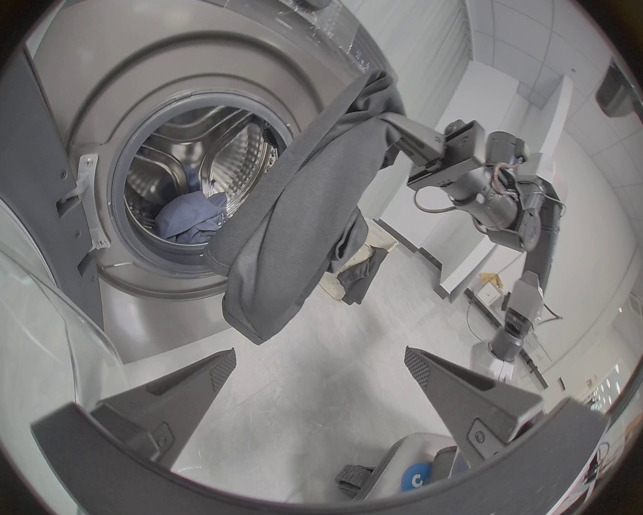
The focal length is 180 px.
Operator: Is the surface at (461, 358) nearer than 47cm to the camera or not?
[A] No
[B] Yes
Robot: A
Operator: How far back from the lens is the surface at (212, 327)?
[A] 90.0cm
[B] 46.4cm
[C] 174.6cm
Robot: B
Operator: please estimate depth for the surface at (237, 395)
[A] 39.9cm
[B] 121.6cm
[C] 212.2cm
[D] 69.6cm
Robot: A
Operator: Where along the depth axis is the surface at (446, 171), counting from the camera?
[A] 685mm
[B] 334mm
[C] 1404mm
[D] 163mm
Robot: D
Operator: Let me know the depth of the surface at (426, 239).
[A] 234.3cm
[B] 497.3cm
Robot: A
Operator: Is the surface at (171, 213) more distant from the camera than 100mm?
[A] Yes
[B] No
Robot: A
